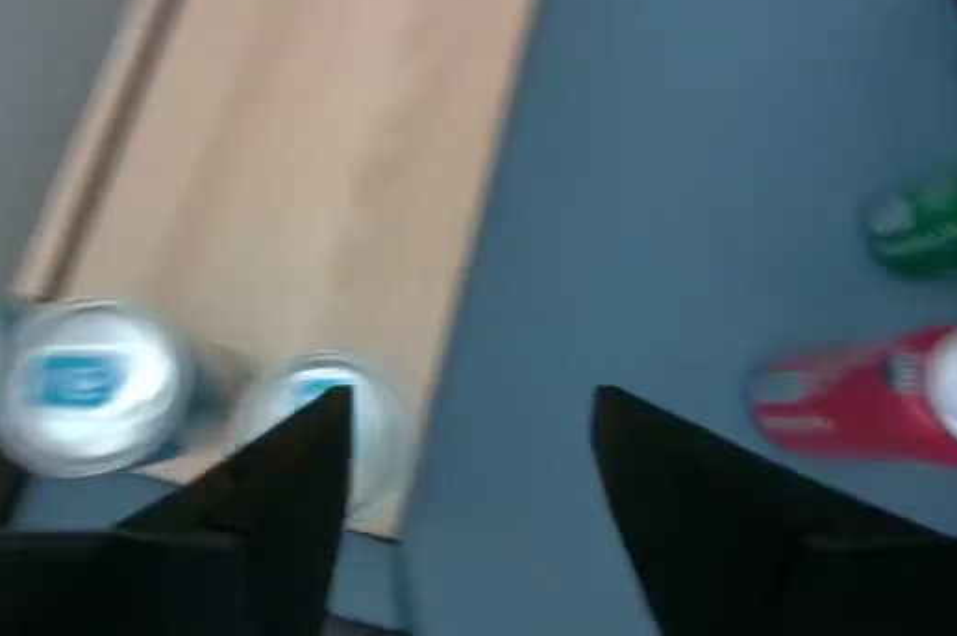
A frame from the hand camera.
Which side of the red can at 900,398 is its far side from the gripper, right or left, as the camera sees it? Right
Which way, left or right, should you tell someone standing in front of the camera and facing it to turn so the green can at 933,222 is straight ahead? Left
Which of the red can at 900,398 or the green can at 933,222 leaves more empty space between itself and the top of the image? The red can
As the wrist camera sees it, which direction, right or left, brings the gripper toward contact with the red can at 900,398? Right
